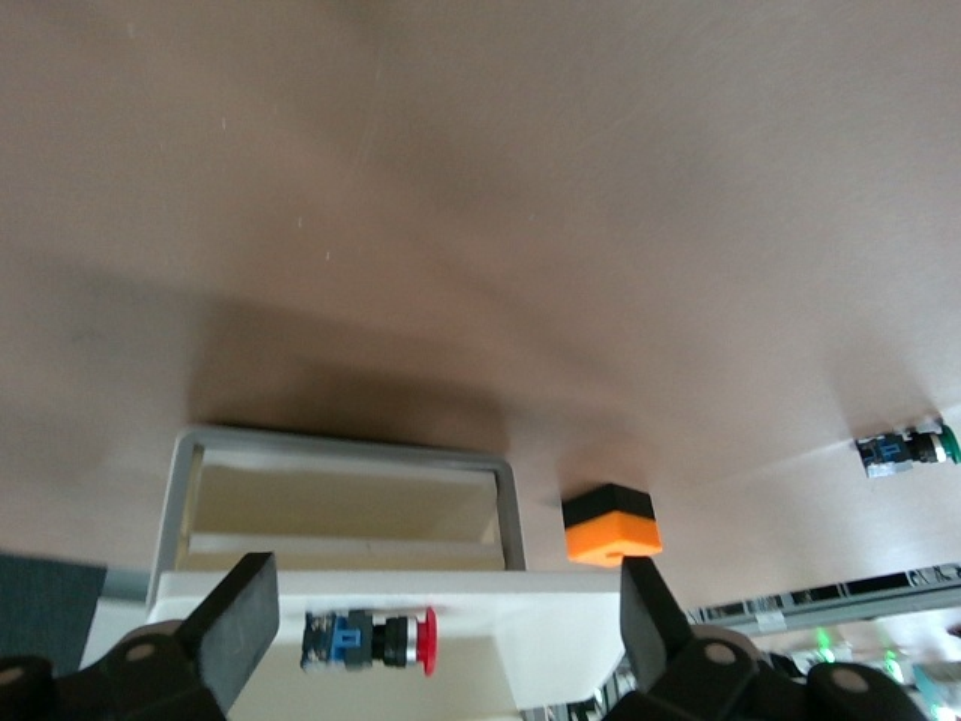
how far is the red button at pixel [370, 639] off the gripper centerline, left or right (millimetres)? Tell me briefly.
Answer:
About 63mm to the left.
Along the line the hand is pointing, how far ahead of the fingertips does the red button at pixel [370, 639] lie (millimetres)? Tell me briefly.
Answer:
About 194mm along the axis.
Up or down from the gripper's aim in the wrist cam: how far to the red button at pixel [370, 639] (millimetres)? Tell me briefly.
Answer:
Roughly 128mm down.
